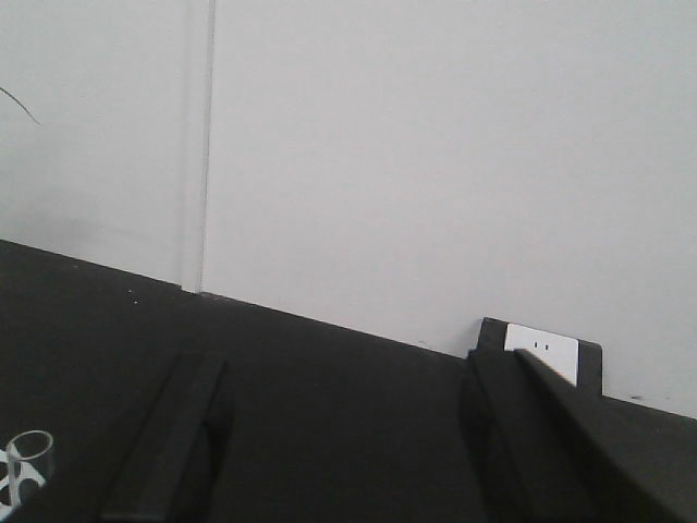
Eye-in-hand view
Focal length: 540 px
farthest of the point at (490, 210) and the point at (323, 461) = point at (490, 210)
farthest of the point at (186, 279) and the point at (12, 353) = point at (186, 279)
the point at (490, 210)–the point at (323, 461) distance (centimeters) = 36.8
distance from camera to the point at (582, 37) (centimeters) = 61.6
